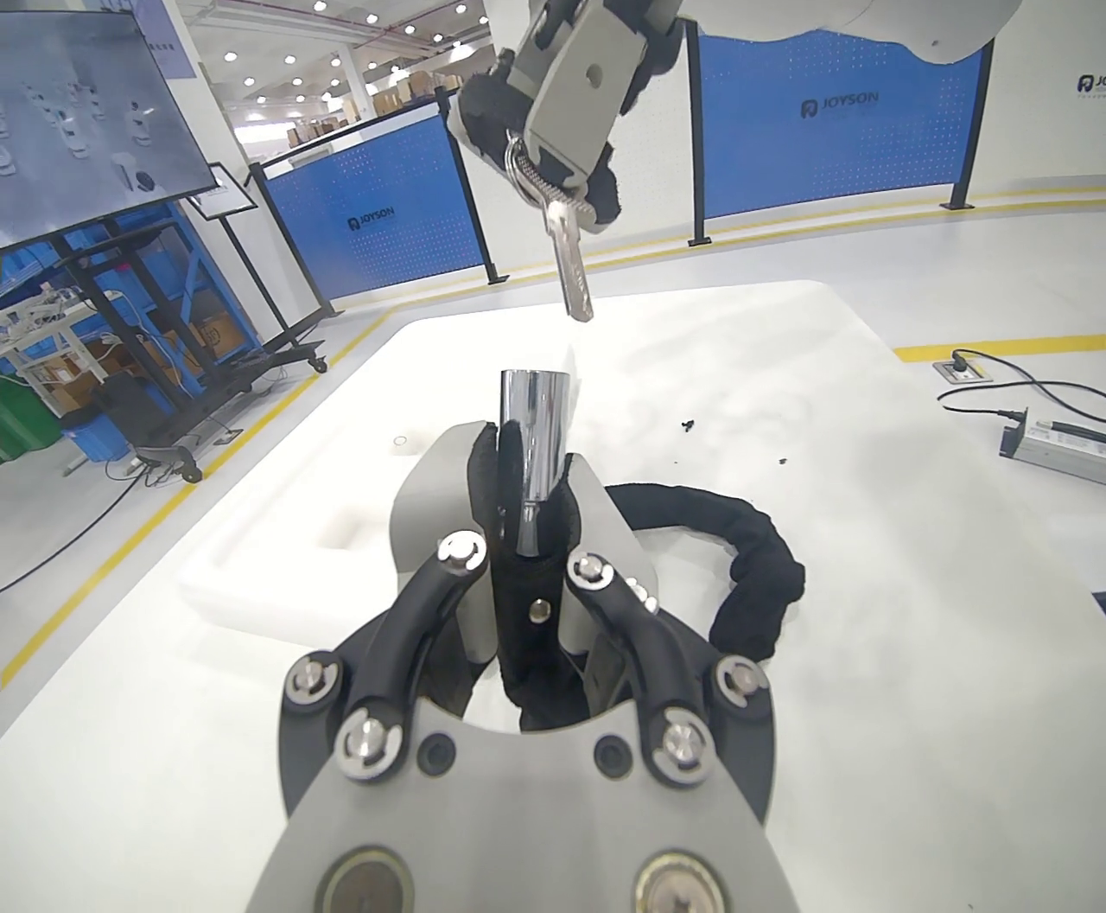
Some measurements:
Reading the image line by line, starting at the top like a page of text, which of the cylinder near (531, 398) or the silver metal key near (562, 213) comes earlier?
The silver metal key.
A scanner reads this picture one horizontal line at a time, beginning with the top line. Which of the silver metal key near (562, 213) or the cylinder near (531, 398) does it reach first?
The silver metal key.
